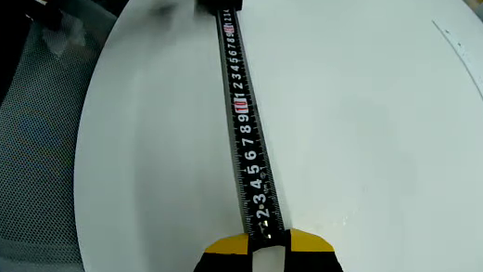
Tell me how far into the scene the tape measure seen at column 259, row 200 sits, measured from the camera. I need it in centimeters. 11.0 centimeters
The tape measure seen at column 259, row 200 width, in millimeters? 21 millimeters
